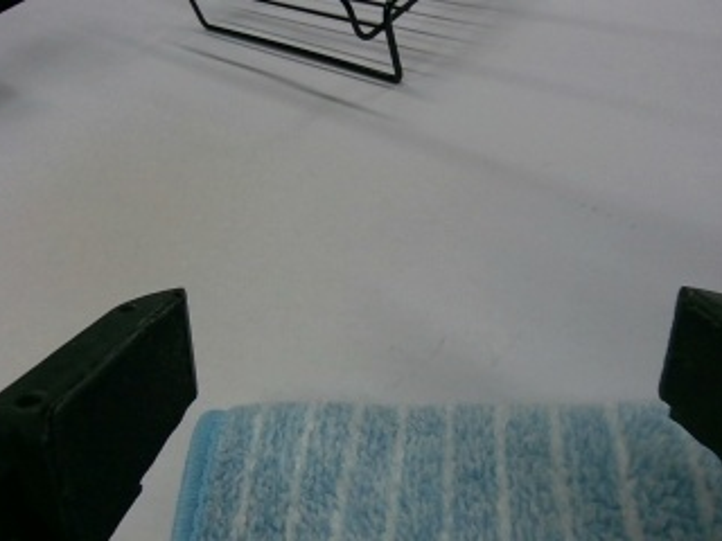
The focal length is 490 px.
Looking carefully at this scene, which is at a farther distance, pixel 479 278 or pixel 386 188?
pixel 386 188

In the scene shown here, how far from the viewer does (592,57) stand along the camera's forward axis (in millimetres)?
239

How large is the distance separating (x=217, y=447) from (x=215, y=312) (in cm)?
5.7

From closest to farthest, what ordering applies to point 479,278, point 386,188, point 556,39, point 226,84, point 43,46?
point 479,278, point 386,188, point 556,39, point 226,84, point 43,46

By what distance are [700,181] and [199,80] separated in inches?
11.47

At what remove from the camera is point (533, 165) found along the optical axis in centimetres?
20.4

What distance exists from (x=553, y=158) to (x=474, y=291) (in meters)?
0.074

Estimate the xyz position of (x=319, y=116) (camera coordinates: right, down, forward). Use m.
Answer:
(-0.022, -0.083, 0.265)

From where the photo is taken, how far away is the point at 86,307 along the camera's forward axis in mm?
219

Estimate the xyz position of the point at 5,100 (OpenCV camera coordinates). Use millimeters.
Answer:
(-271, -130, 383)

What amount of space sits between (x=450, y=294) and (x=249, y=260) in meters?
0.088

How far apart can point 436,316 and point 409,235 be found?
0.134 feet

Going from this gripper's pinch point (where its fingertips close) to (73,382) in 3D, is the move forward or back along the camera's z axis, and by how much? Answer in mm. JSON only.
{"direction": "back", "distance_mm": 49}

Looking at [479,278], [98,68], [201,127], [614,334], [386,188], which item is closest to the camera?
[614,334]

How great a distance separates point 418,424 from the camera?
0.150 metres

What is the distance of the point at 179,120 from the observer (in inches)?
11.78

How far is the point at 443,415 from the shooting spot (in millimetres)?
150

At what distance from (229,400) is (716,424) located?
14.2 centimetres

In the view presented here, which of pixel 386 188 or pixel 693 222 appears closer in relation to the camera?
pixel 693 222

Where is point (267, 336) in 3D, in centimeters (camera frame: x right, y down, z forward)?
(-3.5, 2.5, 18.4)

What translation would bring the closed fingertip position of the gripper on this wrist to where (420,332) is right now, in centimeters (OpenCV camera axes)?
(0.7, 1.5, 5.8)

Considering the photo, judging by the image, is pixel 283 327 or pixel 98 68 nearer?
pixel 283 327

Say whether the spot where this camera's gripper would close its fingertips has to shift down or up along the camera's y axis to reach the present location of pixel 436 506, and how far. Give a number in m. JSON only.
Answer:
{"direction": "down", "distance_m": 0.059}

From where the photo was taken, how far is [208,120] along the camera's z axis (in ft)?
0.955

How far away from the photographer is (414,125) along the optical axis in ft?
0.790

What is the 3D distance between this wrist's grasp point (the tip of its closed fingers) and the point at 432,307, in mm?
64

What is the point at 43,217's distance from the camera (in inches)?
10.65
